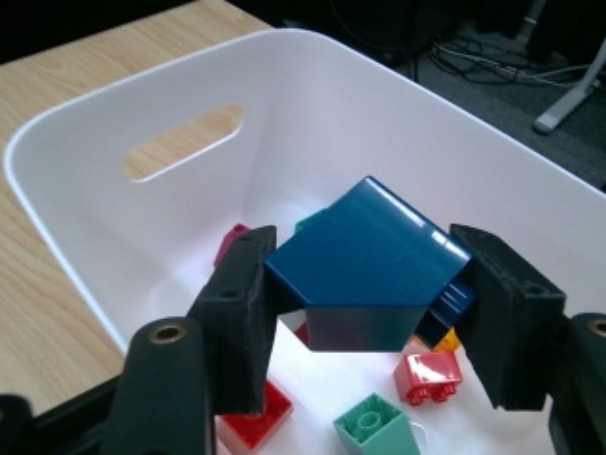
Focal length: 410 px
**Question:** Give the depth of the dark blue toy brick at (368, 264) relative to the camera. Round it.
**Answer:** 8 cm.

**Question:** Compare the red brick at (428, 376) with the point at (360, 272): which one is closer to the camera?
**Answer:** The point at (360, 272).

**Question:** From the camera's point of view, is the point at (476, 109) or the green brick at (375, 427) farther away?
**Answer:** The point at (476, 109).

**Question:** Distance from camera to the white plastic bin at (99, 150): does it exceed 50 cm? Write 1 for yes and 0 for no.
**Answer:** 0

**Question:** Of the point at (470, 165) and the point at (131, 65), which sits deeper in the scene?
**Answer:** The point at (131, 65).

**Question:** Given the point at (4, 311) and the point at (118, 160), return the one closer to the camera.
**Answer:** The point at (118, 160).

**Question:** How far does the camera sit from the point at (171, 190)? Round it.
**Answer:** 26 cm.

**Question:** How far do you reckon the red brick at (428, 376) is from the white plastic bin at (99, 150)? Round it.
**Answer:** 22 cm.

